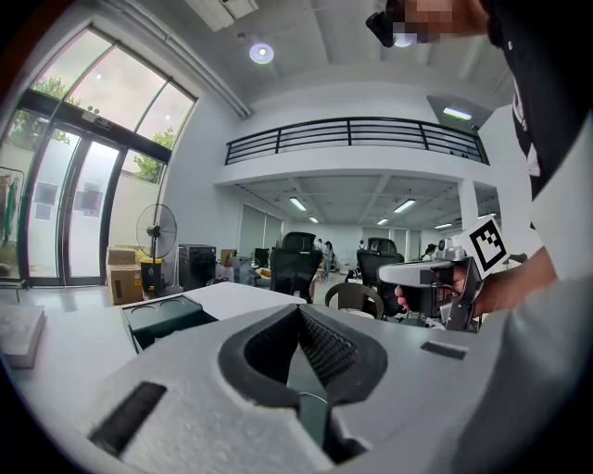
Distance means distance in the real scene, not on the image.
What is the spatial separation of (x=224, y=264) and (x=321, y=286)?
9.787 ft

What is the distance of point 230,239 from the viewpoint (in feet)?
13.204

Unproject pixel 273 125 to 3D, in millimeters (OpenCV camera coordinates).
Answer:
(-602, -2918, 3094)

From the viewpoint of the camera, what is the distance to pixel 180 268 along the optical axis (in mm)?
2089

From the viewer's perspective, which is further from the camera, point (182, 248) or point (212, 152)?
point (212, 152)

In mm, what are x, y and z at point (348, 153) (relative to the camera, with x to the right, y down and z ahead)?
(931, -1477, 2194)

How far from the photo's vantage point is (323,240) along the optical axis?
5.592 meters

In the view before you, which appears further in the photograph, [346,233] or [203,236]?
[346,233]

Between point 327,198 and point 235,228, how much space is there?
10.193 ft

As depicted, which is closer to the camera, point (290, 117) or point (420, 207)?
point (290, 117)

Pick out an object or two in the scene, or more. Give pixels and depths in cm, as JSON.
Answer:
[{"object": "railed balcony", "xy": [352, 134], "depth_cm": 236.5}]

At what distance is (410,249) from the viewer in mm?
4550

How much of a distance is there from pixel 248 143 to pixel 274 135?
779mm

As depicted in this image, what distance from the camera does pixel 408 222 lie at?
4535 mm

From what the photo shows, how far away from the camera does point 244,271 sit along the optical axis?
377.2 centimetres

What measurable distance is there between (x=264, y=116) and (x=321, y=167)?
2765 mm

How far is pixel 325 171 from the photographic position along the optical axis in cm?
241.8

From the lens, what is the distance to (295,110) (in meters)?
2.923
